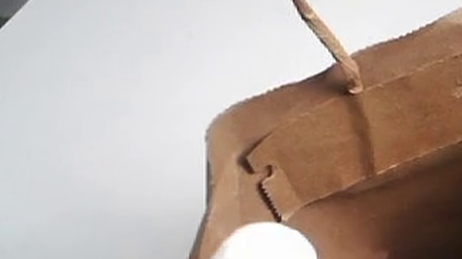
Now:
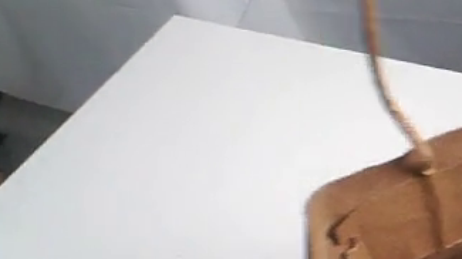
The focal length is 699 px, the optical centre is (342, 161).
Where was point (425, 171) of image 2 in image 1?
[352, 89]
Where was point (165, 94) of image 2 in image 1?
[103, 0]
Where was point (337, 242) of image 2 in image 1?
[252, 170]
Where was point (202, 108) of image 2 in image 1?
[143, 16]
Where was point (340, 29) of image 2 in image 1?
out of view
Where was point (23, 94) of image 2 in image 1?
out of view
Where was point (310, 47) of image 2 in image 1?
out of view
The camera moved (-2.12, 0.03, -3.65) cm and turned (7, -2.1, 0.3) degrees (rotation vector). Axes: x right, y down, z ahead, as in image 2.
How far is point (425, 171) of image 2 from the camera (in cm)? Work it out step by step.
Match in image 1: (352, 89)
Lens distortion: small
Corrected for the turn = (352, 89) rotated by (-7, 2.1, -0.3) degrees = (377, 175)
Parallax in x = 377 - 425 = -48 px
Pixels from centre = 377 - 342 = 35 px
Depth = (focal length * move right - pixels from centre * move ahead) / parallax = (699 * (-2.12) - 35 * (-3.65)) / (-48) = (-1481.88 - (-127.75)) / (-48) = -1354.13 / (-48) = 28.2 cm
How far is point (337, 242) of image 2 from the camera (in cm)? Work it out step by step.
Match in image 1: (252, 170)
Lens distortion: small
Corrected for the turn = (252, 170) rotated by (-7, 2.1, -0.3) degrees = (278, 256)
Parallax in x = 278 - 337 = -59 px
Pixels from centre = 278 - 342 = -64 px
Depth = (focal length * move right - pixels from centre * move ahead) / parallax = (699 * (-2.12) - (-64) * (-3.65)) / (-59) = (-1481.88 - 233.6) / (-59) = -1715.48 / (-59) = 29.1 cm
